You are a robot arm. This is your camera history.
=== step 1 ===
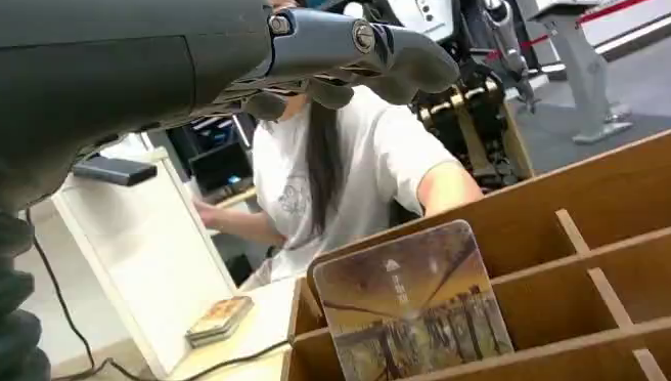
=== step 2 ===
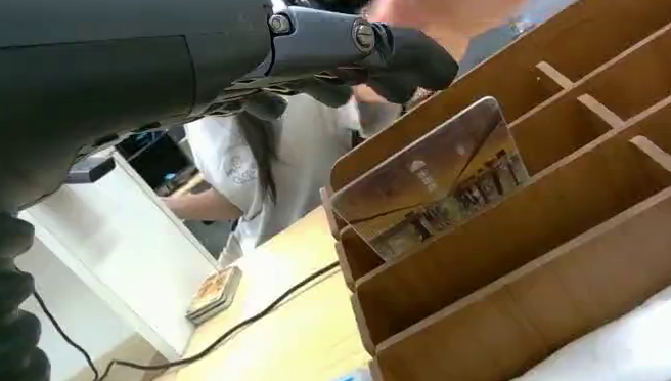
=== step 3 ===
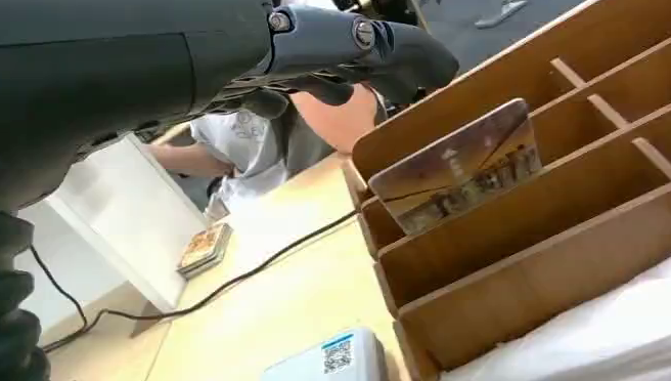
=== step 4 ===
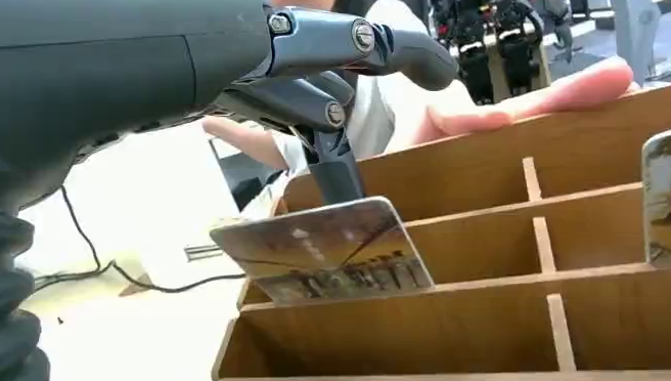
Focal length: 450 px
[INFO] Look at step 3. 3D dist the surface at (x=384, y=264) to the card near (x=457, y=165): 4.9 centimeters
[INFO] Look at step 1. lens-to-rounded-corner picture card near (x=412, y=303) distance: 13.6 centimeters
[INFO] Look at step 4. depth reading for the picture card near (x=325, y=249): 11.9 centimeters
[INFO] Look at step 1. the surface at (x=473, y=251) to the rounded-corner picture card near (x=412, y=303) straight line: 2.4 centimeters
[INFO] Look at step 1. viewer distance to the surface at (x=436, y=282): 13.4 centimeters
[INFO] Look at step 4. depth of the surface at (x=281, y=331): 14.3 centimeters
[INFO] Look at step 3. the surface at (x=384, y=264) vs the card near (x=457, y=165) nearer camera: The card near (x=457, y=165)
